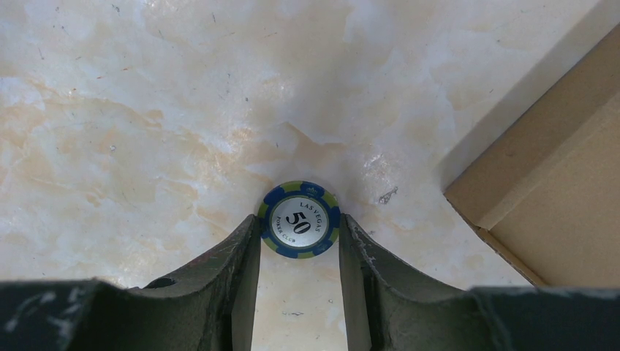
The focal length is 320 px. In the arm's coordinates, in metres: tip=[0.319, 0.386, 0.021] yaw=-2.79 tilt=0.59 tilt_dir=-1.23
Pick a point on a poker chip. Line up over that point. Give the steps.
Poker chip: pixel (300, 210)
Where the gripper would land: (301, 221)
Gap right in the image: about -0.001 m
Gap up in the image: about 0.007 m
Image right, in the arm's axes = (cos(yaw), sin(yaw)) = (cos(-2.79), sin(-2.79)) = (-0.939, -0.344)
Image up, in the arm's axes = (-sin(yaw), cos(yaw)) = (0.344, -0.939)
Move = gap right * image right + gap up * image up = -0.001 * (-0.939, -0.344) + 0.007 * (0.344, -0.939) = (0.003, -0.006) m
New position = tip + move = (0.319, 0.386) + (0.003, -0.006) = (0.322, 0.380) m
Distance to move = sqrt(0.003^2 + (-0.006)^2) = 0.007 m
Already lined up (within 0.02 m)? 0.007 < 0.02, so yes
